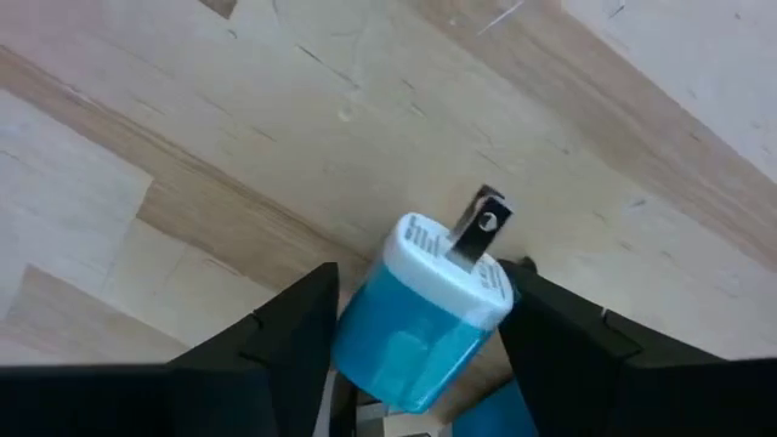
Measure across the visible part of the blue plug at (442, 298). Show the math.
Physical size ~ 2.8 cm
Opposite edges: (378, 259), (494, 330)
Size in pixels = sqrt((494 - 378)**2 + (330 - 259)**2) = 136 px
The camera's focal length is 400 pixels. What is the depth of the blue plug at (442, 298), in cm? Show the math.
Distance from the camera = focal length * physical size / size in pixels = 400 * 2.8 / 136 = 8.2 cm
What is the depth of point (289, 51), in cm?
9.1
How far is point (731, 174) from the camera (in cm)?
9.7
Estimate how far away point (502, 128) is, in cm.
9.5
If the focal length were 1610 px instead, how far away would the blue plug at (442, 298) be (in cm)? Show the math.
Distance from the camera = focal length * physical size / size in pixels = 1610 * 2.8 / 136 = 33.1 cm
